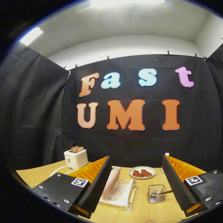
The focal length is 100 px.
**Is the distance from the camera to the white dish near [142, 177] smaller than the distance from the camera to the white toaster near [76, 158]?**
yes

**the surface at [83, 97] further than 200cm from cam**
no

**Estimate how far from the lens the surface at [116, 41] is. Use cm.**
117.5

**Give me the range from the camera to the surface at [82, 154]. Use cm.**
71.7

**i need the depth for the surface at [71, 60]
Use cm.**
138.2

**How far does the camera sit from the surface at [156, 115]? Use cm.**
75.8

